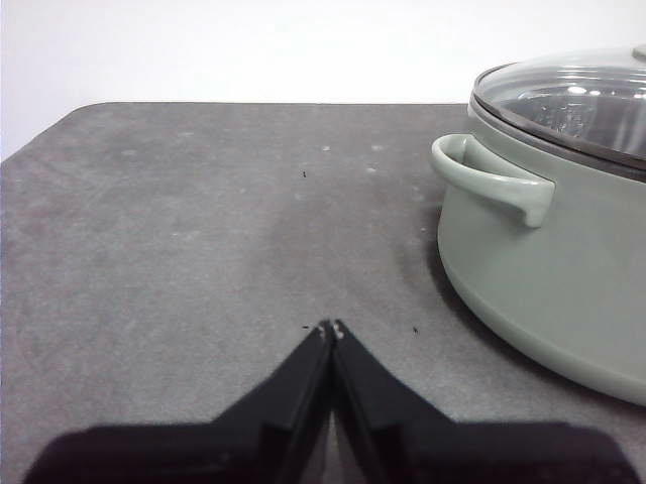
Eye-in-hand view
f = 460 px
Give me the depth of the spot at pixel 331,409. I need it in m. ~0.120 meters.
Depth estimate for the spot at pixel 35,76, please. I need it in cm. ~70.9 centimeters.
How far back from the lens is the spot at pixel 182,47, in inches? ~27.9 inches.
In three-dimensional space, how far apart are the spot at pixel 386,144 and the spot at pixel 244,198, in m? ~0.223 meters.
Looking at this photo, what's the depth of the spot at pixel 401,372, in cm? ~27.4 centimeters.
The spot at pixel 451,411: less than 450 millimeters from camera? Yes.
